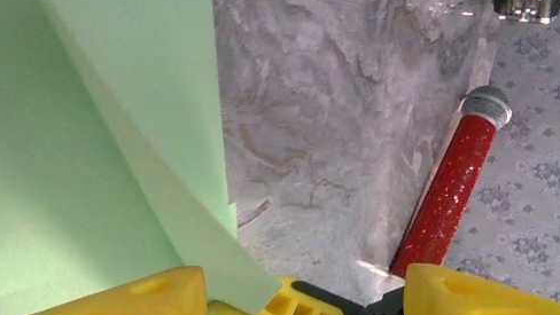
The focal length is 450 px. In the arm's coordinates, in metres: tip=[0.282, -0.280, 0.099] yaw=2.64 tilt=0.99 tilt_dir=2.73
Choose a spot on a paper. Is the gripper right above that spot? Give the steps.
Paper: pixel (45, 218)
Spot straight below the gripper: (73, 180)
Error right in the picture ≈ -0.010 m
Error up in the picture ≈ -0.009 m
Picture right, in the arm's axes = (cos(yaw), sin(yaw)) = (cos(2.64), sin(2.64)) = (-0.877, 0.481)
Picture up, in the arm's axes = (-sin(yaw), cos(yaw)) = (-0.481, -0.877)
Move = error right * picture right + error up * picture up = -0.010 * (-0.877, 0.481) + (-0.009) * (-0.481, -0.877) = (0.013, 0.003) m
Goal = tip + move = (0.282, -0.280) + (0.013, 0.003) = (0.295, -0.277) m
Length of the move = sqrt(0.013^2 + 0.003^2) = 0.013 m
Lined up (within 0.02 m)? 0.013 < 0.02, so yes
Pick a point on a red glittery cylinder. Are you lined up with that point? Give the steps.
Red glittery cylinder: pixel (427, 239)
Spot straight below the gripper: (73, 180)
Error right in the picture ≈ 0.300 m
Error up in the picture ≈ -0.193 m
Picture right, in the arm's axes = (cos(yaw), sin(yaw)) = (cos(2.64), sin(2.64)) = (-0.877, 0.481)
Picture up, in the arm's axes = (-sin(yaw), cos(yaw)) = (-0.481, -0.877)
Move = error right * picture right + error up * picture up = 0.300 * (-0.877, 0.481) + (-0.193) * (-0.481, -0.877) = (-0.170, 0.314) m
Goal = tip + move = (0.282, -0.280) + (-0.170, 0.314) = (0.112, 0.034) m
Length of the move = sqrt((-0.170)^2 + 0.314^2) = 0.357 m
Lined up (within 0.02 m)? 0.357 >= 0.02, so no
